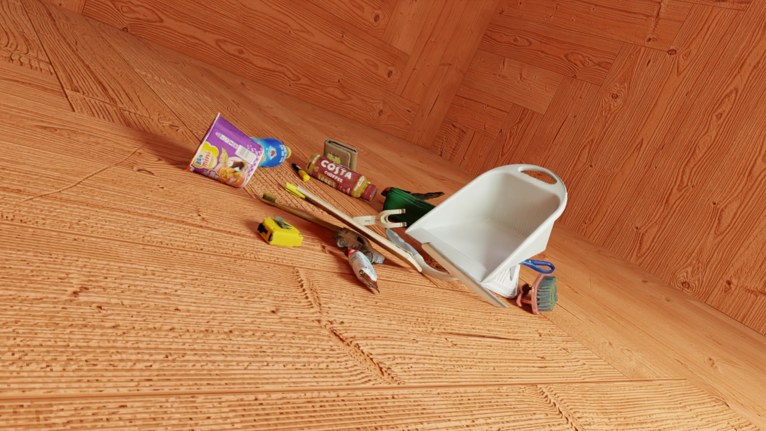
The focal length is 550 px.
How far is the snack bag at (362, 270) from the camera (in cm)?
80.3
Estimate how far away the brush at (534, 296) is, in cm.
106.9
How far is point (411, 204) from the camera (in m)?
1.253
